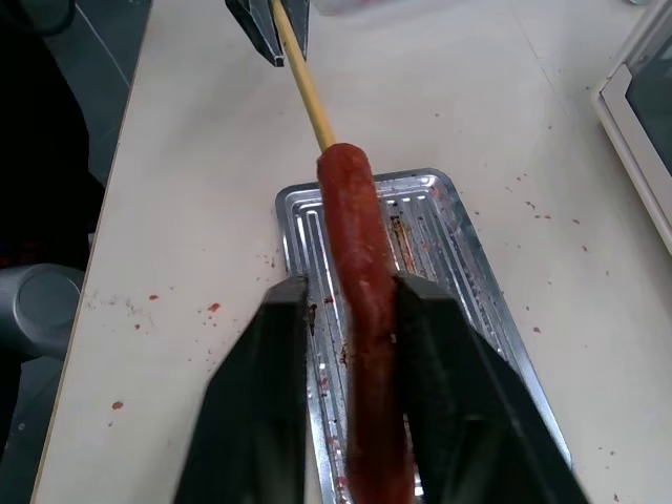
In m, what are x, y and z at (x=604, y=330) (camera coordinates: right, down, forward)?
(0.185, 0.053, 0.273)

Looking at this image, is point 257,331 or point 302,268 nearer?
point 257,331

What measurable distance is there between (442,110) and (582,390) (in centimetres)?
25.7

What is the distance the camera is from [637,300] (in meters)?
0.283

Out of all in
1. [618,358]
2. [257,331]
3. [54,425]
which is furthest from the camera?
[618,358]

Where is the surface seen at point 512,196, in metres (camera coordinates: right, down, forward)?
(0.148, -0.044, 0.331)

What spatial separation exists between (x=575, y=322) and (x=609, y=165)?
0.155m

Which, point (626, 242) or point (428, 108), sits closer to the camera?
point (626, 242)

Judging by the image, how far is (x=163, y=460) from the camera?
214 mm

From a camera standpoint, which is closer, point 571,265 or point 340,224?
point 340,224

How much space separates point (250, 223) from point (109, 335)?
0.112m

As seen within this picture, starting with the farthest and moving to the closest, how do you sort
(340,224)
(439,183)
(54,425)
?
(439,183), (54,425), (340,224)

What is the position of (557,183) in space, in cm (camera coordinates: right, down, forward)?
(18.7, -5.6, 33.6)

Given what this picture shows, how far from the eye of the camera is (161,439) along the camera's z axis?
21.8 cm

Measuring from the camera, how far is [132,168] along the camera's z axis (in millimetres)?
313

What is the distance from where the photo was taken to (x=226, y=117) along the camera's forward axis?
13.56 inches

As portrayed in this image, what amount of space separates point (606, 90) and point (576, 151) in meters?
0.054

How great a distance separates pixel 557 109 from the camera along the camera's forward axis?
0.379m

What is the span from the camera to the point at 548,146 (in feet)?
1.170

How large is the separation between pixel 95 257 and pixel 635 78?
1.379 ft

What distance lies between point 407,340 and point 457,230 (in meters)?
0.232

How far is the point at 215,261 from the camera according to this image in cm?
27.2

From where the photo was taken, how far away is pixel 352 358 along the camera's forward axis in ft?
0.281
